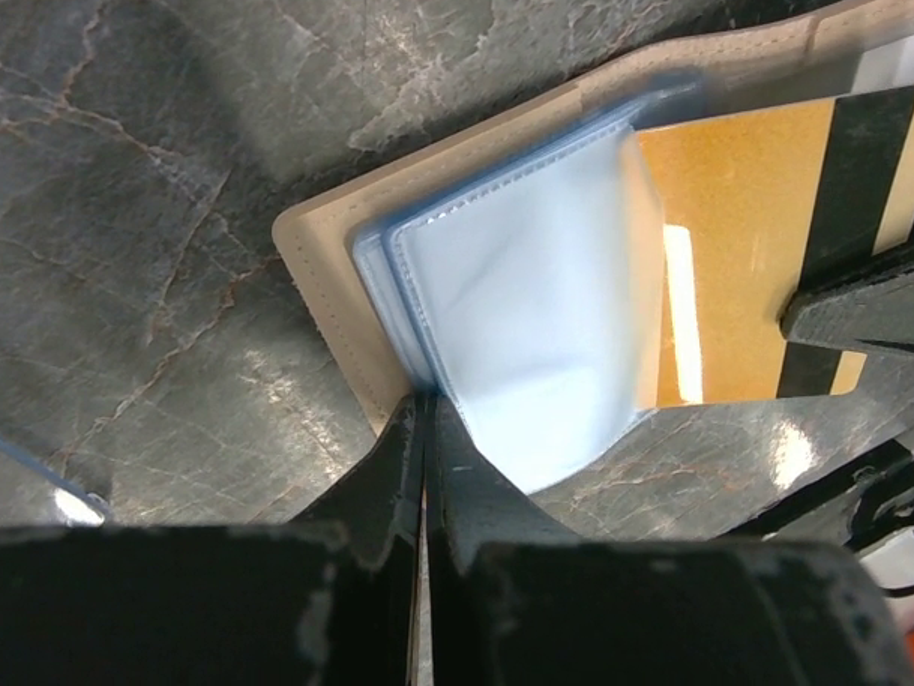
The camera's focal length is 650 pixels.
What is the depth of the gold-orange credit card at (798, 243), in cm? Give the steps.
Actual size ≈ 5.3 cm
Endpoints: (634, 255), (906, 236)
Apparent size = √((906 - 634)² + (255 - 236)²) = 273 px
Distance from the camera = focal length × actual size / apparent size = 650 × 5.3 / 273 = 12.6 cm
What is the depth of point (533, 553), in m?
0.033
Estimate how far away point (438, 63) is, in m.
0.104
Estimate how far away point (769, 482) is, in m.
0.271
